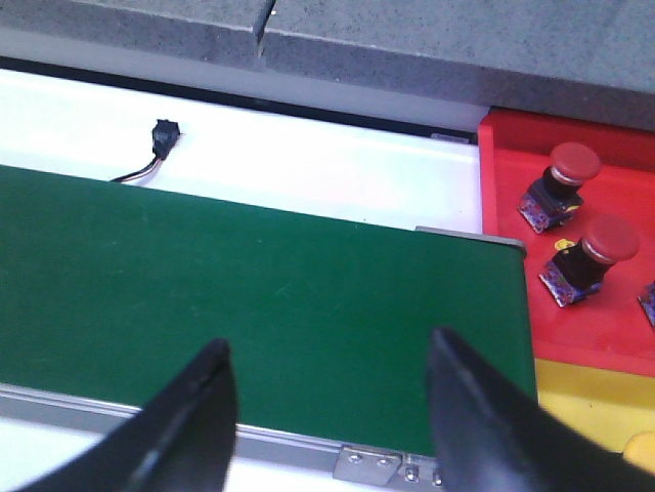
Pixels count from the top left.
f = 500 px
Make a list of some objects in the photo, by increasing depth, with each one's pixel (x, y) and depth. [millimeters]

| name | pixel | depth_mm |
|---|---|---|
| green board | [107, 290] | 312 |
| yellow tray | [608, 407] | 358 |
| red tray | [611, 330] | 393 |
| black cable connector | [165, 134] | 475 |

